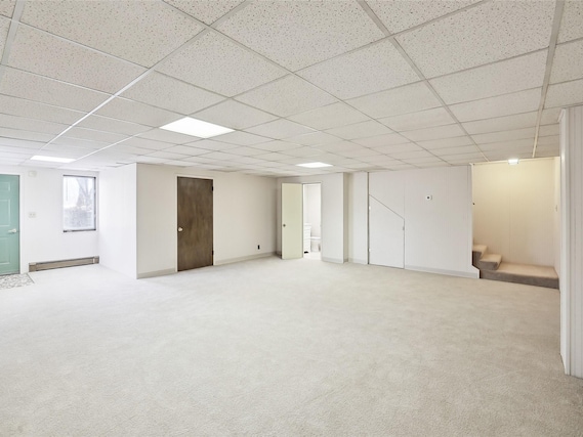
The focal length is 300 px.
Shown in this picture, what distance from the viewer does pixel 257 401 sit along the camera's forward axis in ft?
7.52

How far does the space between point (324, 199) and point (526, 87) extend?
19.6 feet

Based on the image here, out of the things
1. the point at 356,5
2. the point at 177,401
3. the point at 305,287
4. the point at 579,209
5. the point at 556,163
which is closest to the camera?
the point at 356,5

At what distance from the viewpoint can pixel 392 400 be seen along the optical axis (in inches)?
92.6

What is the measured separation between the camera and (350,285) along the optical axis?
19.0 ft

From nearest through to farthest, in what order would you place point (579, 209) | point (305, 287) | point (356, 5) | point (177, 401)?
point (356, 5) < point (177, 401) < point (579, 209) < point (305, 287)

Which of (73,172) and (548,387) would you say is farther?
(73,172)

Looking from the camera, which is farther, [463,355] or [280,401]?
[463,355]

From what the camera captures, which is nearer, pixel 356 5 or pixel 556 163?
pixel 356 5

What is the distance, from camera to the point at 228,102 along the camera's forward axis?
259 centimetres

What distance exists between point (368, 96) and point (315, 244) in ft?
28.1

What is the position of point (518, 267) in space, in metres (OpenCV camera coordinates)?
(4.95, 1.07, 6.84)

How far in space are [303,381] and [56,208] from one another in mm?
7336

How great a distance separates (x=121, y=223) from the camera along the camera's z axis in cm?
653

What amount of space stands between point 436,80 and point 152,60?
1.94 meters

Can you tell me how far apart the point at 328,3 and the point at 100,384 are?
313cm

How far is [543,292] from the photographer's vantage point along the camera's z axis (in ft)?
18.0

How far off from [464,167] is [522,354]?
14.3ft

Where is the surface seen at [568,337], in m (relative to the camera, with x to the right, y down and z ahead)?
(2.48, 1.07, 2.83)

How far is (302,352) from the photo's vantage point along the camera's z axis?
3.08m

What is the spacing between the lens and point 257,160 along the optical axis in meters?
5.65

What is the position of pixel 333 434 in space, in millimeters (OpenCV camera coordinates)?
(268, 1399, 1973)

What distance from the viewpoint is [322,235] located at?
836 cm
